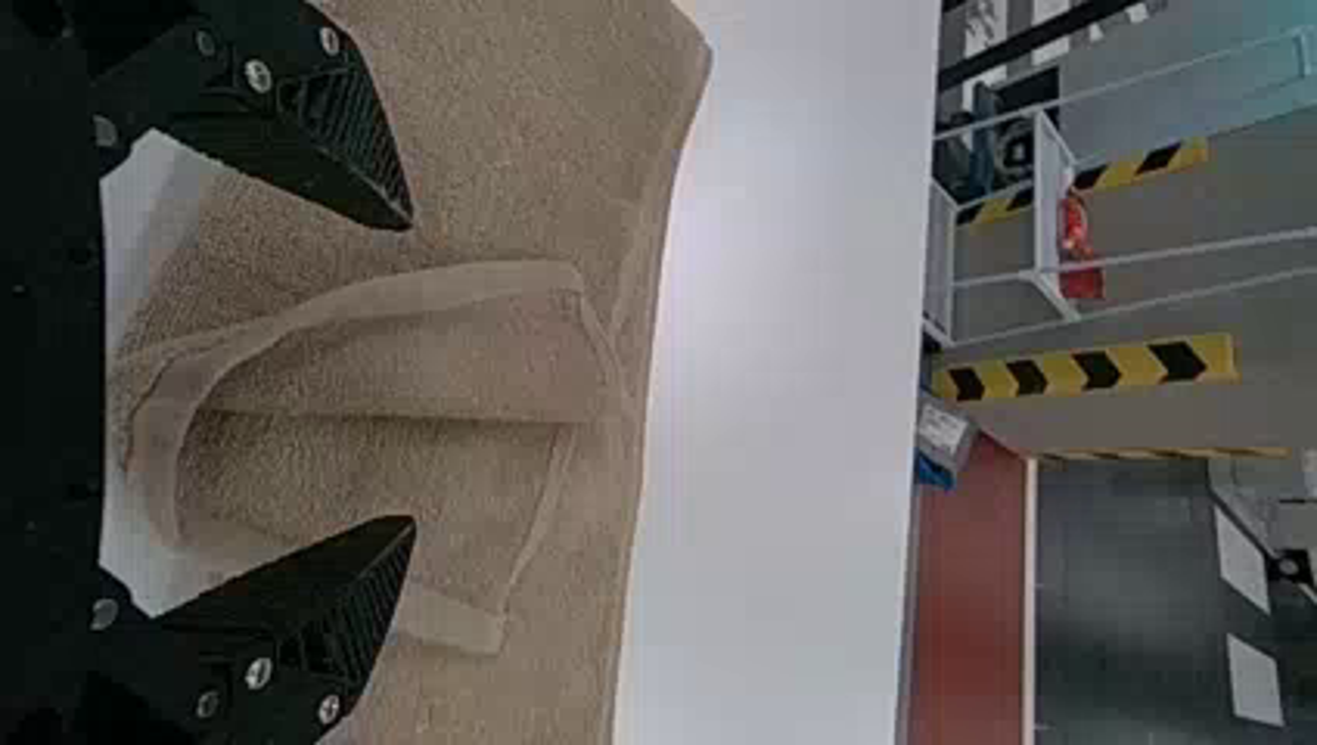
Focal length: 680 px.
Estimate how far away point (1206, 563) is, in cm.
472.3
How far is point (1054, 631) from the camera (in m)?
2.745
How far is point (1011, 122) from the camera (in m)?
2.430
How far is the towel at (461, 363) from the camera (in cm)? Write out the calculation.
True span ≈ 19.8 cm
Edge pixels: (134, 315), (644, 391)
Span in the image = √((644 − 134)² + (391 − 315)²) = 516 px
Depth = focal length × true span ÷ span in the image = 680 × 19.8 ÷ 516 = 26.1 cm
